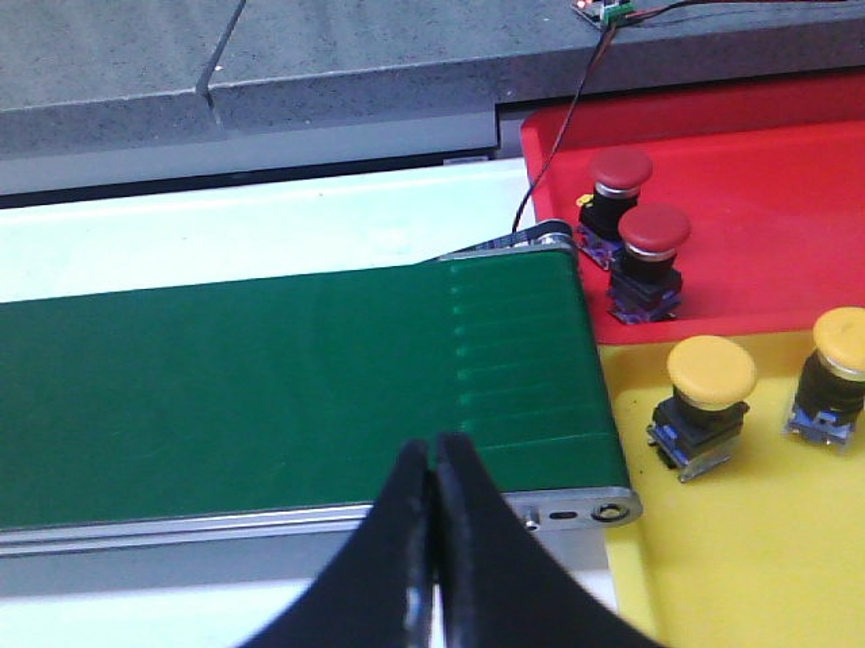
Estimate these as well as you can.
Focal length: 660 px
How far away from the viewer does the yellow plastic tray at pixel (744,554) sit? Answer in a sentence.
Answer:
The distance between the lens and the yellow plastic tray at pixel (744,554) is 312 mm.
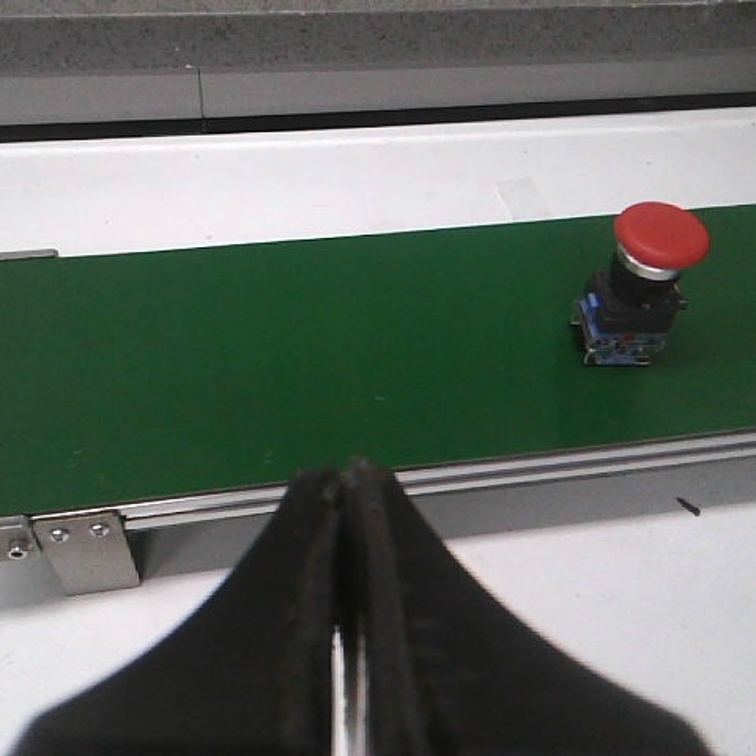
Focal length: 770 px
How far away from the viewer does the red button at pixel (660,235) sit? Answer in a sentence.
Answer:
The distance between the lens and the red button at pixel (660,235) is 329 mm.
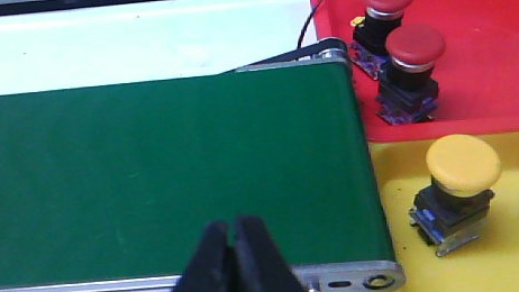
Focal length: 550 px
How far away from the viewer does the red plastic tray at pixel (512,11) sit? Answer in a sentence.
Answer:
The distance between the lens and the red plastic tray at pixel (512,11) is 483 mm.
